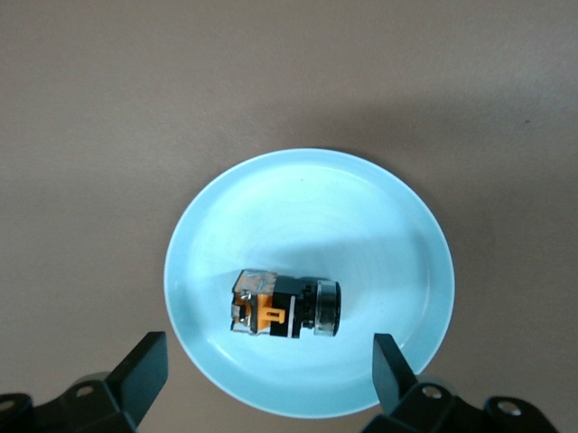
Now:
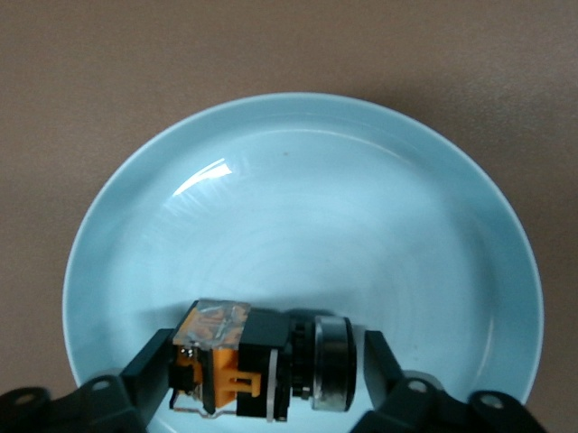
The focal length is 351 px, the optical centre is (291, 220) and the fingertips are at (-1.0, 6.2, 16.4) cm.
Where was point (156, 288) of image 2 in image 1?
[218, 261]
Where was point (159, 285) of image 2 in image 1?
[220, 259]
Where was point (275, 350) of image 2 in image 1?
[293, 296]
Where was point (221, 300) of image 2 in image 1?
[259, 270]
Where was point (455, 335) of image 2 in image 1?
[406, 293]
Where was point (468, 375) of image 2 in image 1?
[416, 317]
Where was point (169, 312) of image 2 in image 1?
[225, 276]
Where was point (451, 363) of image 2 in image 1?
[405, 310]
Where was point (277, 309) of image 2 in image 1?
[294, 276]
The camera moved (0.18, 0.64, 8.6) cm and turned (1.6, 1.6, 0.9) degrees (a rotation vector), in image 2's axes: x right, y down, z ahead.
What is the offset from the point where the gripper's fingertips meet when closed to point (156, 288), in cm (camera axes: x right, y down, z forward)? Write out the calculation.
In image 1: (218, 261)
Lens distortion: small
Without the rotation = (218, 261) rotated by (-1.6, -1.6, -0.9) degrees = (208, 272)
Shift in x = 208 - 156 = 52 px
Pixels from centre = 208 - 291 = -83 px
Depth = (focal length × move right - pixels from centre × move ahead) / shift = (351 × 0.18 - (-83) × 8.6) / 52 = (63.18 - (-713.8)) / 52 = 776.98 / 52 = 14.9 cm
Right of the camera = (x - centre x) × depth / focal length = (156 - 291) × 14.9 / 351 = -5.7 cm
Down from the camera = (y - centre y) × depth / focal length = (288 - 220) × 14.9 / 351 = 2.9 cm
Offset = (right, down, depth) - fingertips = (-5.7, 2.9, 14.9) - (-1.0, 6.2, 16.4) = (-4.7, -3.3, -1.5) cm
Would closing now pinch that exact spot? no
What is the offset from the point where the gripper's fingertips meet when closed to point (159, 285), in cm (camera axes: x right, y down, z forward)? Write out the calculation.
In image 1: (220, 259)
Lens distortion: small
Without the rotation = (220, 259) rotated by (-1.6, -1.6, -0.9) degrees = (210, 270)
Shift in x = 210 - 159 = 51 px
Pixels from centre = 210 - 291 = -81 px
Depth = (focal length × move right - pixels from centre × move ahead) / shift = (351 × 0.18 - (-81) × 8.6) / 51 = (63.18 - (-696.6)) / 51 = 759.78 / 51 = 14.9 cm
Right of the camera = (x - centre x) × depth / focal length = (159 - 291) × 14.9 / 351 = -5.6 cm
Down from the camera = (y - centre y) × depth / focal length = (285 - 220) × 14.9 / 351 = 2.8 cm
Offset = (right, down, depth) - fingertips = (-5.6, 2.8, 14.9) - (-1.0, 6.2, 16.4) = (-4.6, -3.4, -1.5) cm
Would closing now pinch that exact spot? no
